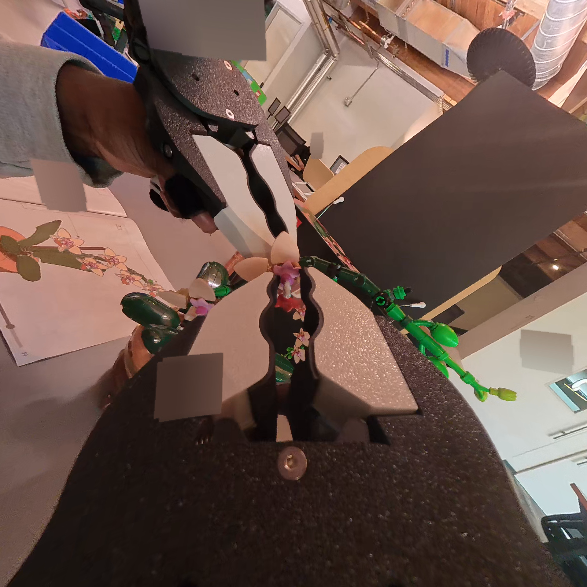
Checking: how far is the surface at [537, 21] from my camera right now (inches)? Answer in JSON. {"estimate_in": 94.5}
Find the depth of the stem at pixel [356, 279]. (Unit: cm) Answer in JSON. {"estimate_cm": 13.7}
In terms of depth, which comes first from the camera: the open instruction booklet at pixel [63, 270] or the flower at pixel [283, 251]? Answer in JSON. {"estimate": "flower"}
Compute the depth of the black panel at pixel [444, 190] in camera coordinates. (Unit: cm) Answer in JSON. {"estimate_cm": 43.9}
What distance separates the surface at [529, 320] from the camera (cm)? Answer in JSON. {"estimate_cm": 365.1}
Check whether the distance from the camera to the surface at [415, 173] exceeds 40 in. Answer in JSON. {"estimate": false}
